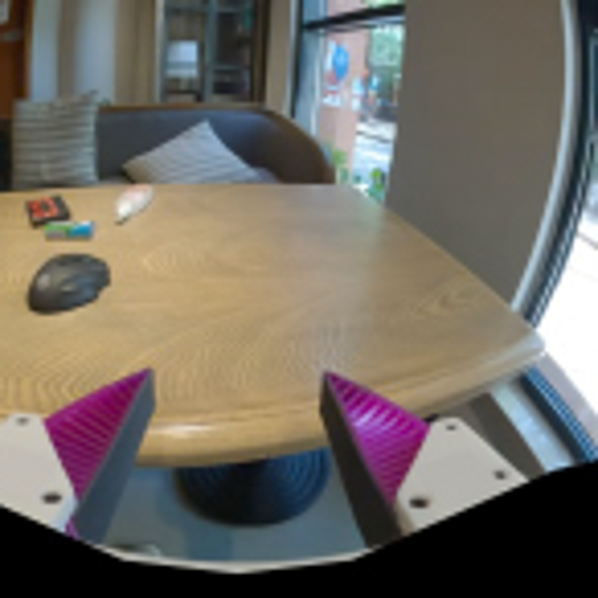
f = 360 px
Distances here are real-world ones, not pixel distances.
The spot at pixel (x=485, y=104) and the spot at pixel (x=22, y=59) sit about 3230 mm from each other.
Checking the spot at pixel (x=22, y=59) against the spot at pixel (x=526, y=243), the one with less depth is the spot at pixel (x=526, y=243).
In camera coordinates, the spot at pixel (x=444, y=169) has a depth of 1081 mm.
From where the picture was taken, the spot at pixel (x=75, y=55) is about 1837 mm away.
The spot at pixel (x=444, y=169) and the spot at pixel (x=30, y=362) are 1208 mm apart.
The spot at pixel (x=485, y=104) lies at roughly 854 mm from the camera.
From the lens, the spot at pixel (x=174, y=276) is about 449 mm away.
